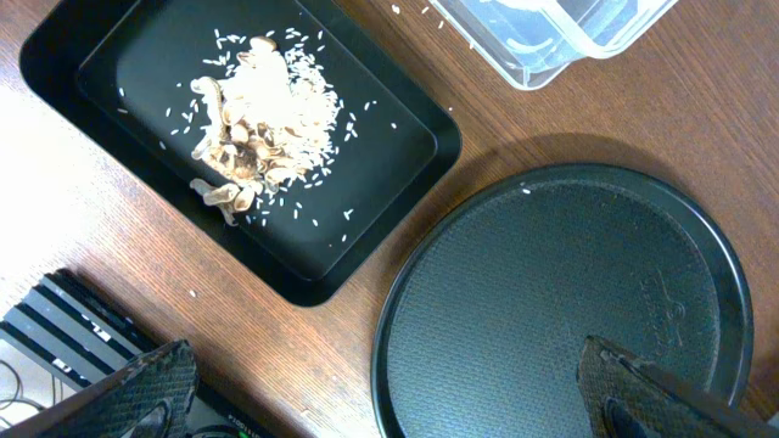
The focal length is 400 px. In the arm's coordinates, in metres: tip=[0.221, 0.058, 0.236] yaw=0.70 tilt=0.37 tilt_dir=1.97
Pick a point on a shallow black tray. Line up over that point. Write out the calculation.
Shallow black tray: at (104, 46)
Spot straight below the gripper: (356, 227)
Offset right in the picture: about -0.195 m
Offset up in the picture: about 0.142 m
Picture right, in the arm's axes = (cos(yaw), sin(yaw)) = (cos(0.70), sin(0.70)) = (0.765, 0.644)
Picture up, in the arm's axes = (-sin(yaw), cos(yaw)) = (-0.644, 0.765)
Move = offset right * picture right + offset up * picture up = -0.195 * (0.765, 0.644) + 0.142 * (-0.644, 0.765) = (-0.241, -0.017) m
Goal = tip + move = (0.221, 0.058) + (-0.241, -0.017) = (-0.020, 0.041) m
Distance to move = sqrt((-0.241)^2 + (-0.017)^2) = 0.242 m
Lined up to begin with (within 0.02 m)? 0.242 >= 0.02, so no
